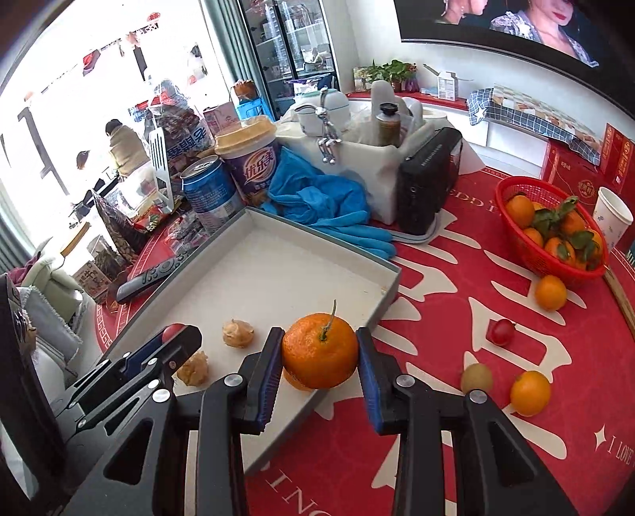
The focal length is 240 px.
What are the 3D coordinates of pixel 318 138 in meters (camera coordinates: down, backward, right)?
(-0.149, -0.246, -0.002)

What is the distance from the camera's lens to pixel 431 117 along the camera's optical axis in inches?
10.20

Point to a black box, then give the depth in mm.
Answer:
[427,183], 200 mm

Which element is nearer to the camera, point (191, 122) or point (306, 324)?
point (306, 324)

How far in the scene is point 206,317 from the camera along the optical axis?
23.5 cm

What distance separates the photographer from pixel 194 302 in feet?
0.824

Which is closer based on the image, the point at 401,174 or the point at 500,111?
the point at 401,174

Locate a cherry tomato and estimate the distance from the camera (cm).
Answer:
[501, 332], 15.2 cm

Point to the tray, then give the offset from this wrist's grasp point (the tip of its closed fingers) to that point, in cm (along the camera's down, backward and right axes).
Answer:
[278,274], offset (-3.3, -12.5, -4.4)

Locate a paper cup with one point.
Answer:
(613, 216)

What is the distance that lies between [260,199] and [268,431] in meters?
0.264

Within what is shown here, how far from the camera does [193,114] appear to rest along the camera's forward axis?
1.033 ft

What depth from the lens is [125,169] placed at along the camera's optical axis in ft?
4.246

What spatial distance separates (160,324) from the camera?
0.241 m

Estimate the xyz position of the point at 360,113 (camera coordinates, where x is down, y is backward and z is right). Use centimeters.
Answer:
(-15.8, -20.6, 4.1)

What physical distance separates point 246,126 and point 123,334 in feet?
0.910

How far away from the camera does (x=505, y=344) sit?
0.499ft

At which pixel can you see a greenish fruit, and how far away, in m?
(476,378), 0.133 m

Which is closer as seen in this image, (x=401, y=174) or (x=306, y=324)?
(x=306, y=324)

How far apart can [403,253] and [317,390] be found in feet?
0.541

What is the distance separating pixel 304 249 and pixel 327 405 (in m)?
0.162

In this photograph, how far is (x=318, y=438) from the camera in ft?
0.489
